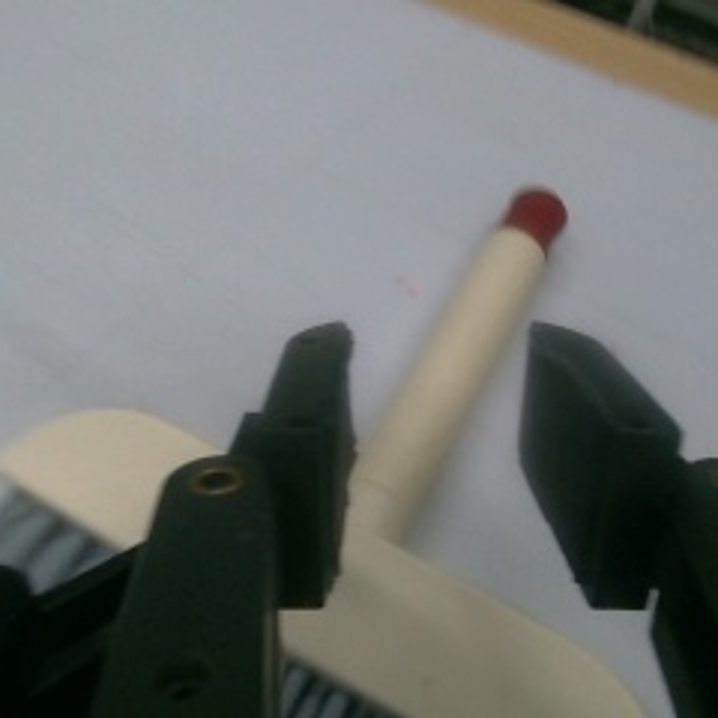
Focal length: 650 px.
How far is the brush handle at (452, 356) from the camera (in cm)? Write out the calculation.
Actual size ~ 2.1 cm
Edge pixels: (425, 342), (488, 376)
Size in pixels = sqrt((488 - 425)**2 + (376 - 342)**2) = 72 px
Distance = focal length * actual size / size in pixels = 650 * 2.1 / 72 = 19.0 cm
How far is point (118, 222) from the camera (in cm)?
21.1
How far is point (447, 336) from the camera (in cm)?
19.2
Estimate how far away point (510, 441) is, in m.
0.183
